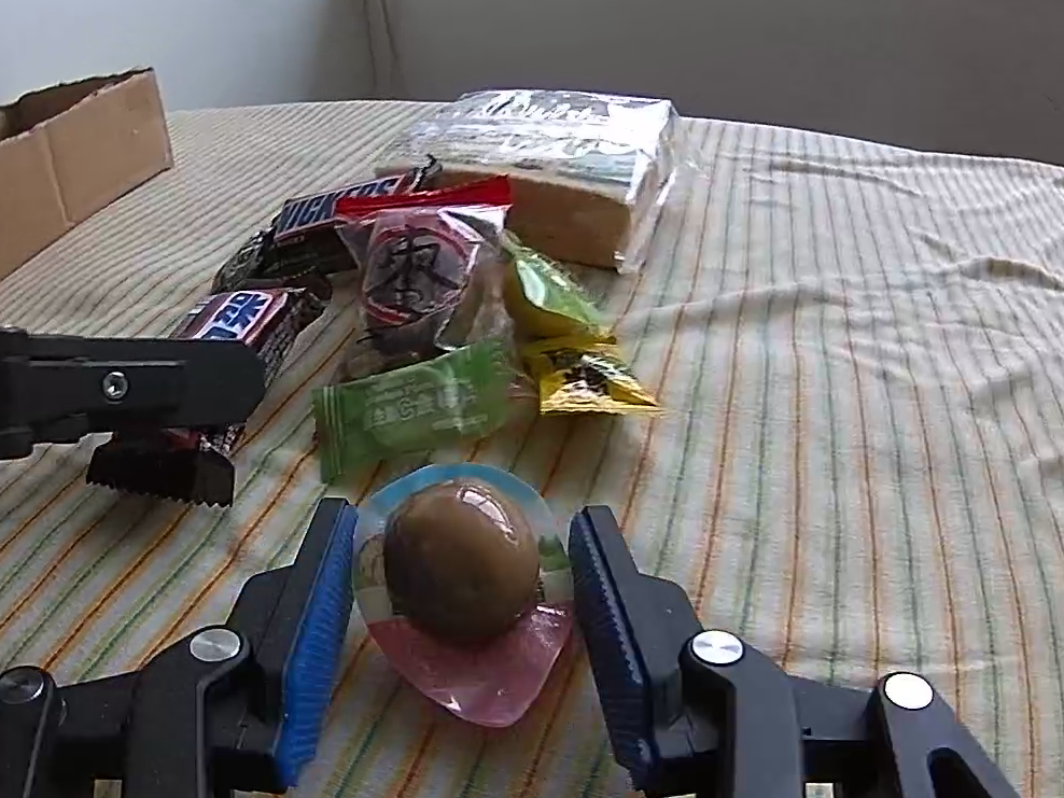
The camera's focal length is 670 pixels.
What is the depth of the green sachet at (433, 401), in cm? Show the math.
Real size ≈ 4.7 cm
Endpoints: (318, 436), (512, 379)
Apparent size = sqrt((512 - 318)^2 + (436 - 379)^2) = 202 px
Depth = focal length * real size / apparent size = 670 * 4.7 / 202 = 15.6 cm
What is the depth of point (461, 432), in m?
0.143
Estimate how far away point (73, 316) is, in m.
0.226
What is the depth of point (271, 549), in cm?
13.2
